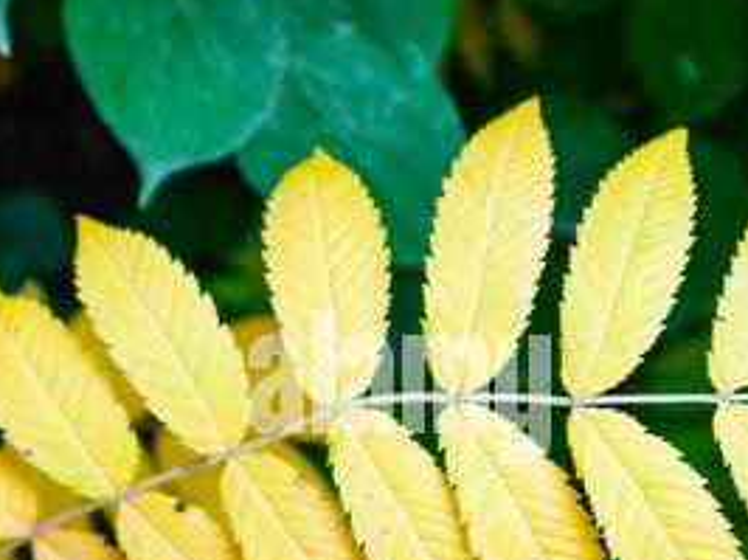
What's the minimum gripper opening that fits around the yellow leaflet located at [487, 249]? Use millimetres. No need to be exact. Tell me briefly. Approximately 19 mm.
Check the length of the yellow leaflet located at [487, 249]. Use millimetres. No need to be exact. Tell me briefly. It comes to about 49 mm.
